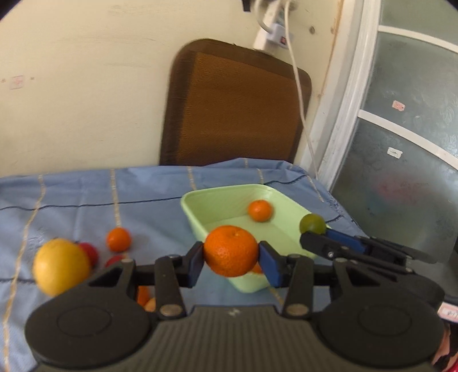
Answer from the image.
Input: Relative to the small orange at (260, 209), is the big yellow fruit at (61, 264) on the left or the right in the image?
Output: left
Input: Relative to the camera, is the pale green basket at (209, 208) closer or farther than the big yellow fruit at (61, 264)?
Output: farther
Input: Is the big yellow fruit at (61, 264) down or up from the pale green basket at (209, 208), going by the image?
Output: down
